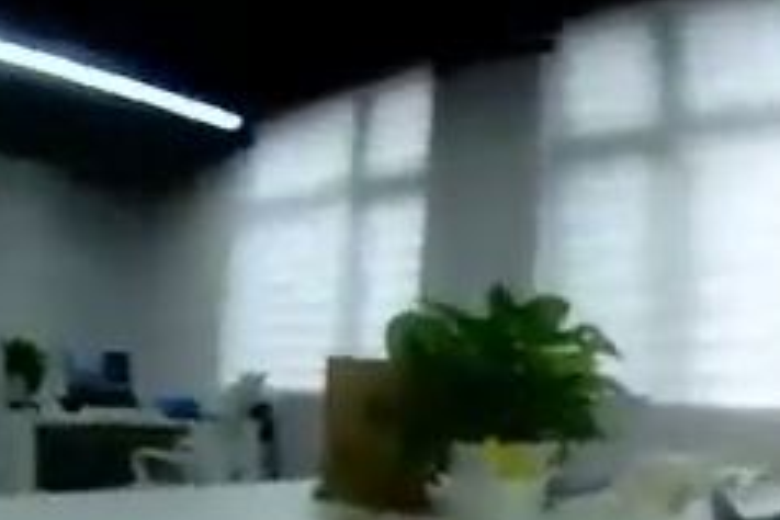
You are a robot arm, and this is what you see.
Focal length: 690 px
[request] To pick up the potted plant @ [505, 386], how wide is it across?
a. 27.7 in
b. 5.9 in
c. 2.7 in
d. 12.8 in
[reply] d
[request] the depth at the potted plant @ [505, 386]?
a. 17.9 in
b. 39.2 in
[reply] b
